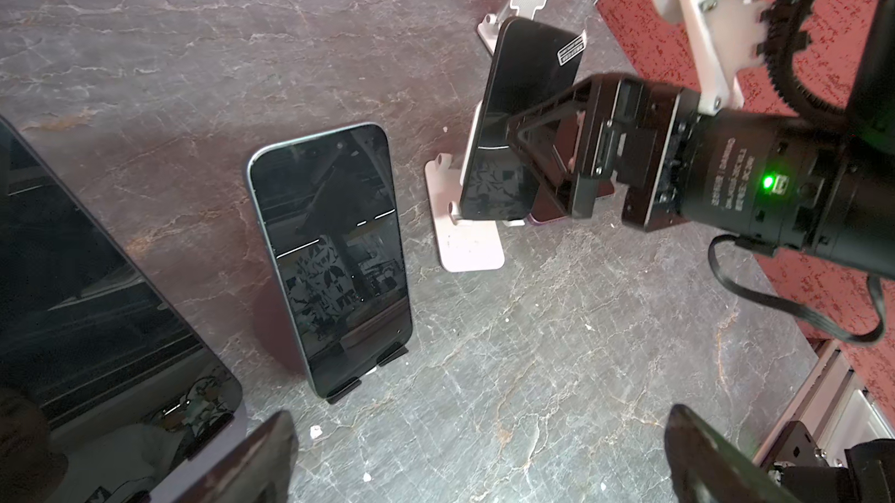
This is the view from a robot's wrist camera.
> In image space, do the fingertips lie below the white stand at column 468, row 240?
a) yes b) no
a
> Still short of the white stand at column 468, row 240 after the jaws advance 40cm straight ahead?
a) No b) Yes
a
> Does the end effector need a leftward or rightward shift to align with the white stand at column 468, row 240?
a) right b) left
b
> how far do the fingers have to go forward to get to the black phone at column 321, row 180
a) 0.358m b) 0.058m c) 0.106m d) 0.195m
c
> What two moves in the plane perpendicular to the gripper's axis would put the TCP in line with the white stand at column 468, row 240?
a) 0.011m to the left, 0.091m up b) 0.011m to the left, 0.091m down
b
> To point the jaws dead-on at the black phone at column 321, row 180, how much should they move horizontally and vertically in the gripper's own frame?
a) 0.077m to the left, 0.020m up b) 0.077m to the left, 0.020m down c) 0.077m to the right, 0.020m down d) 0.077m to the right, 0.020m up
a
